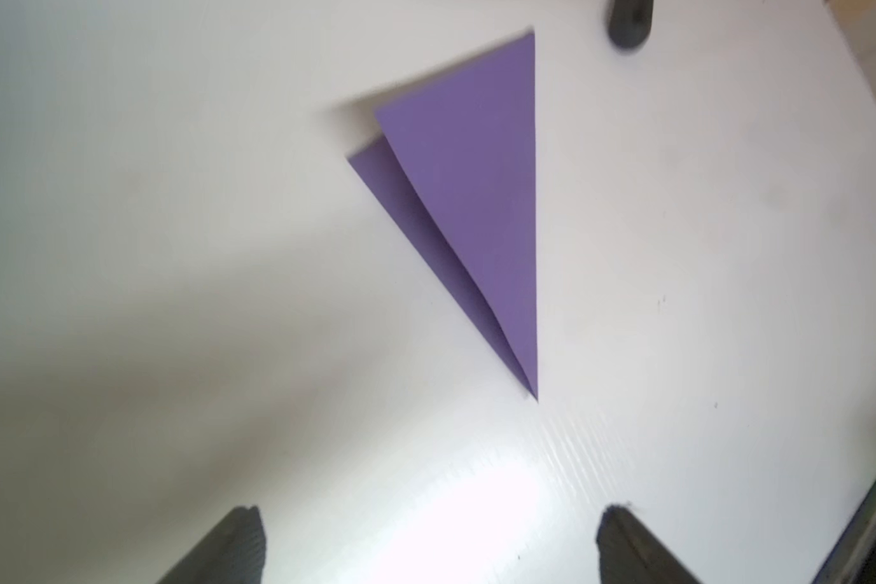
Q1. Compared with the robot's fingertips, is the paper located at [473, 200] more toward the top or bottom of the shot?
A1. top

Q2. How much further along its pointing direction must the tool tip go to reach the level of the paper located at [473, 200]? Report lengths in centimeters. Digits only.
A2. 15.2

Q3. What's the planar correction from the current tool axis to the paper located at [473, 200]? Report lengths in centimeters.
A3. 2.2 to the right, then 2.6 up

